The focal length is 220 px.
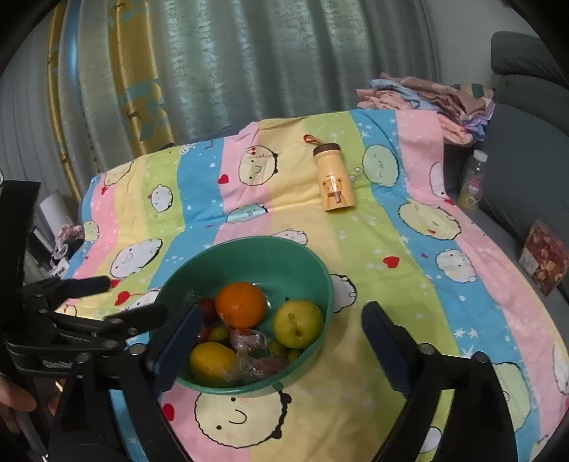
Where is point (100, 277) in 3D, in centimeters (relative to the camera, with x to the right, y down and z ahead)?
(-19.0, 3.6, 16.9)

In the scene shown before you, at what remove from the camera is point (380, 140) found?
463mm

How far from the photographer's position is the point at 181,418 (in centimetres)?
16.8

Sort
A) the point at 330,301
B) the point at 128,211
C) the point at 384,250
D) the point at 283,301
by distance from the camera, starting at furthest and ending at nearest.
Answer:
the point at 128,211, the point at 384,250, the point at 283,301, the point at 330,301

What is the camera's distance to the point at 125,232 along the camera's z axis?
54.4 centimetres

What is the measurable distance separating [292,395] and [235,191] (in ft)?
1.43

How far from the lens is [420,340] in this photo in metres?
0.20

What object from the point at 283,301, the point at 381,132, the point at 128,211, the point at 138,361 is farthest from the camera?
the point at 128,211

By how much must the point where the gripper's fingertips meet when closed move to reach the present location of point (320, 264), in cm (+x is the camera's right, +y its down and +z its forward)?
(3.9, -1.4, 10.0)

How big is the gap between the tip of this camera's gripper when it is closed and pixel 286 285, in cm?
16.2

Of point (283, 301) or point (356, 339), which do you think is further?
point (283, 301)

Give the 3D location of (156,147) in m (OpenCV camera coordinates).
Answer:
(-0.581, -0.440, 0.822)

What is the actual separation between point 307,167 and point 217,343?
407 mm

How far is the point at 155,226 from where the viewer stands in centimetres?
54.3

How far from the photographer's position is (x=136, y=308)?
4.66 inches

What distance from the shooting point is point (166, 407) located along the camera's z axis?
179mm

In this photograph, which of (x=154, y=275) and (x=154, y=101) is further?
(x=154, y=101)

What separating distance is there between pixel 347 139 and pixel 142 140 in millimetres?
866

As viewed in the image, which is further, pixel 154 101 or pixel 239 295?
pixel 154 101

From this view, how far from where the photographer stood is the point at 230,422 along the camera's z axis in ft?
0.55

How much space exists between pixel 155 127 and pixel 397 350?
1099 millimetres

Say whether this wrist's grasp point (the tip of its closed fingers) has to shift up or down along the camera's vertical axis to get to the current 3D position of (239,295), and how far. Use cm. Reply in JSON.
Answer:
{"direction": "down", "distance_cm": 2.5}

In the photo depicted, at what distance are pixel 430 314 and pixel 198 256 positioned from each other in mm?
321

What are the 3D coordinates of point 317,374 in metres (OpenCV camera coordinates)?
(0.036, 0.139, 0.201)

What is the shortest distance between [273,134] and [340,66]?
0.66 metres

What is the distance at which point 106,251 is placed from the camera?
506mm

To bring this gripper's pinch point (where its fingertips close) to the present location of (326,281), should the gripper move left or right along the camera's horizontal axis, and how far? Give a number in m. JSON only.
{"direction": "right", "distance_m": 0.042}
